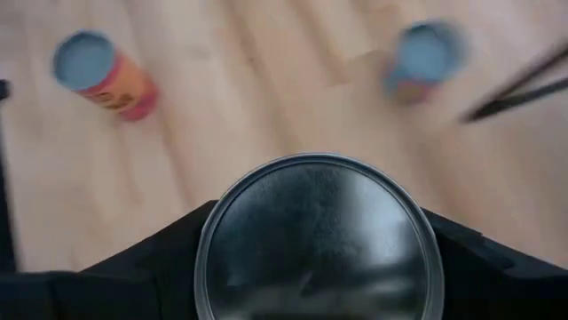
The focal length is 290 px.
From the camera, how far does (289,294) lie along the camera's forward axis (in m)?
0.087

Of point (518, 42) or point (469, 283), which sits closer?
point (469, 283)

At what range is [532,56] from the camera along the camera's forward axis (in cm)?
32.5

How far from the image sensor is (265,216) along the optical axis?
0.300 ft

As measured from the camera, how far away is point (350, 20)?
35.3 centimetres

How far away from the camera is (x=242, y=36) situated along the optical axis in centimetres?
36.0

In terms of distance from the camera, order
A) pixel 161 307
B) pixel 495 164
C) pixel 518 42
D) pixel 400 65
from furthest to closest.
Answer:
pixel 518 42
pixel 495 164
pixel 400 65
pixel 161 307

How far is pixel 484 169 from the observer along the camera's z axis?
301 mm

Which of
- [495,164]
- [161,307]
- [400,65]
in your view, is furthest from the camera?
[495,164]

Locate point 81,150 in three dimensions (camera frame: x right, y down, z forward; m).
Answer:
(-0.240, -0.013, 0.342)

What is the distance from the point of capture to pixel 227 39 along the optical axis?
361 mm

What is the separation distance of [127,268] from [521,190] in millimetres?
363

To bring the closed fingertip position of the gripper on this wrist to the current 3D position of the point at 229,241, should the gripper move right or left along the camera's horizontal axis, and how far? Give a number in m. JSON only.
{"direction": "left", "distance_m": 0.027}

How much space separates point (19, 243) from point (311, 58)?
1.293 feet

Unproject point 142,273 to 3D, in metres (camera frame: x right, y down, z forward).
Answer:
(-0.028, 0.022, 0.057)

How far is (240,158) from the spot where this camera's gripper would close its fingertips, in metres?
0.223

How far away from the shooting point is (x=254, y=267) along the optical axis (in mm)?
88

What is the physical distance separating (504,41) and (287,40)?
25.2 centimetres

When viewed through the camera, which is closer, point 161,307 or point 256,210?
point 161,307

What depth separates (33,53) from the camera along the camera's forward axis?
38.1cm

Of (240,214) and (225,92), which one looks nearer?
(240,214)

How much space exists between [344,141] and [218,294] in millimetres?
258

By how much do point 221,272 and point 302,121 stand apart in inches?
10.14

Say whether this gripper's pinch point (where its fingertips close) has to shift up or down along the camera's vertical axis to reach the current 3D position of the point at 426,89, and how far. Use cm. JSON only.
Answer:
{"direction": "up", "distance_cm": 9.1}

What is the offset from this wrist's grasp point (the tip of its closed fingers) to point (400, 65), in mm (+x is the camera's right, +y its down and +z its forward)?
(104, -112, 170)

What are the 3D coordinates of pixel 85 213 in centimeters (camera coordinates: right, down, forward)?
(-22.2, 5.9, 32.4)

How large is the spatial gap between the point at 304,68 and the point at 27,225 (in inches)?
14.41
